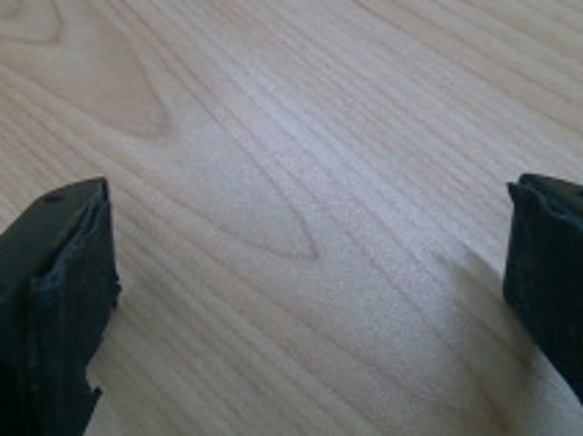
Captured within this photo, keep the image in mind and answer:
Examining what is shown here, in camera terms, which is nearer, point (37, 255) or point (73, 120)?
point (37, 255)

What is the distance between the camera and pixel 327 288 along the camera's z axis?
11.2 cm

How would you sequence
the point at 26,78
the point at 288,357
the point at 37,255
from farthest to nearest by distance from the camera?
the point at 26,78 → the point at 288,357 → the point at 37,255

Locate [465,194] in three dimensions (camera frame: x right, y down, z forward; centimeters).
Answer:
(3.4, -0.5, 12.1)

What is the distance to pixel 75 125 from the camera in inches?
4.83

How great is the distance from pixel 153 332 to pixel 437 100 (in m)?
0.076

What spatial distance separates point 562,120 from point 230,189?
72 millimetres

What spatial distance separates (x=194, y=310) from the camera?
0.109 meters

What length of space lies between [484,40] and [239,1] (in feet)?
0.190

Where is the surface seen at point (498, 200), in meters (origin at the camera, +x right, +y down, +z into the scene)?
(0.041, -0.004, 0.121)

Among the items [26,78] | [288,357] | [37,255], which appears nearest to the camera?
[37,255]

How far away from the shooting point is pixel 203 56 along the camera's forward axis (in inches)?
5.19

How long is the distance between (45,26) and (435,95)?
0.090m

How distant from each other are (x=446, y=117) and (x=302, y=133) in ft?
0.102

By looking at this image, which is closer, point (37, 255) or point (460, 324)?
point (37, 255)

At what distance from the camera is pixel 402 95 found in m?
0.130

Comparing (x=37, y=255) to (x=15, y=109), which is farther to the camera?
(x=15, y=109)

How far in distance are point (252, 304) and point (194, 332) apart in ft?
0.037

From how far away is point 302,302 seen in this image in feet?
0.362

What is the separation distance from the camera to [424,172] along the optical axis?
0.123 m

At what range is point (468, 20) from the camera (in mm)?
139

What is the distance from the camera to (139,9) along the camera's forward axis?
0.136m

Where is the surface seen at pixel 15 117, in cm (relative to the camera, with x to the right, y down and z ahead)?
(-5.8, -2.1, 12.3)
